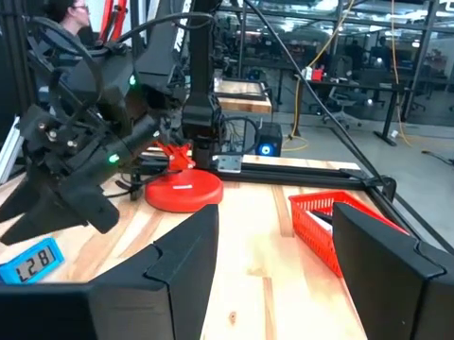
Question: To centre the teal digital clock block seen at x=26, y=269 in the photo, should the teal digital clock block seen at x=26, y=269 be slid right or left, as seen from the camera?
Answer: right

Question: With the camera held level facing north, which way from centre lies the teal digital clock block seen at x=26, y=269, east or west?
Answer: west

